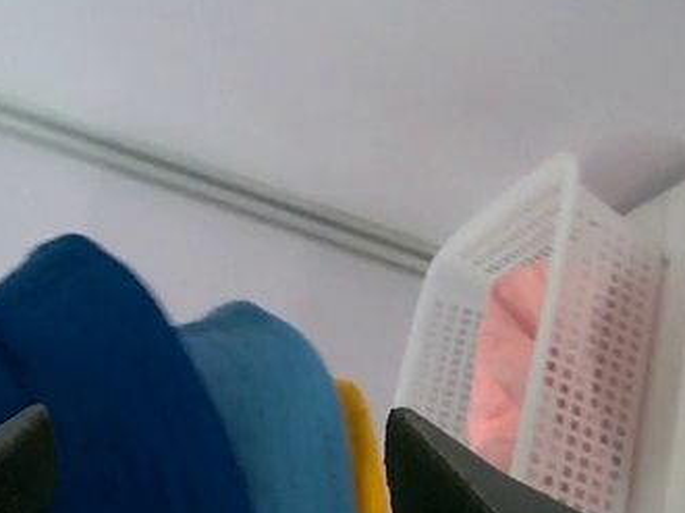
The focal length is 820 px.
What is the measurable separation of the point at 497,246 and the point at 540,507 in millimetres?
665

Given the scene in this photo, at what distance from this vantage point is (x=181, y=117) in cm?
76.3

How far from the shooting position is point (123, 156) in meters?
0.825

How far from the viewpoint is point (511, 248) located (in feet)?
2.437

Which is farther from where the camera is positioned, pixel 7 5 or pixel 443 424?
pixel 443 424

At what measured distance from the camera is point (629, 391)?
588 mm

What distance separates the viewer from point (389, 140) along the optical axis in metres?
0.726

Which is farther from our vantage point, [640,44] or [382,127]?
[382,127]

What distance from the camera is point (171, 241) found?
0.834 m

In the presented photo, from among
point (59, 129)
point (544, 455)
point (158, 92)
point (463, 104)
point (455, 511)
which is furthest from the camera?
point (59, 129)

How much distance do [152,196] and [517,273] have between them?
38.3 centimetres

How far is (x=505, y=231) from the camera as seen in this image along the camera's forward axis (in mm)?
730

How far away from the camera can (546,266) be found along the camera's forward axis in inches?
25.79

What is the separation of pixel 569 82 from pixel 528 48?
0.144 feet

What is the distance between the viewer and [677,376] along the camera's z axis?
580 mm

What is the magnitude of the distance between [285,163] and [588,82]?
0.989 feet

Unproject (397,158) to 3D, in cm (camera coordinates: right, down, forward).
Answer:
(4.7, -8.6, 74.8)

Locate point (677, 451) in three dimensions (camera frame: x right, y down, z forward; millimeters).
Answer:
(216, 128, 551)

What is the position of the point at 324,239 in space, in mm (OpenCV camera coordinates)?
(-21, -17, 882)

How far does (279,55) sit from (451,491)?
57.6 centimetres

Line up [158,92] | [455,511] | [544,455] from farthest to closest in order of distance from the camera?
[158,92], [544,455], [455,511]

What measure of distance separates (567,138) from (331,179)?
0.237 m

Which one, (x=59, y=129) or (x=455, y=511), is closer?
(x=455, y=511)
